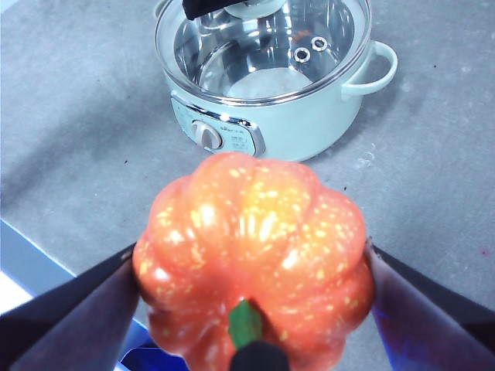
(1) Along the camera's axes (x right, y down, z forward), how many inches is the orange pumpkin from the gripper's fingertips in x, in y, and in z? Make each value positive if it lies on that axis's positive side of the fingertips.
Solution: (0.0, -0.6, -1.7)
(2) what's the x/y/z offset of the lid from the fingertips in inches? camera axes: x right, y down, z forward
Solution: (0.0, -8.5, 14.5)
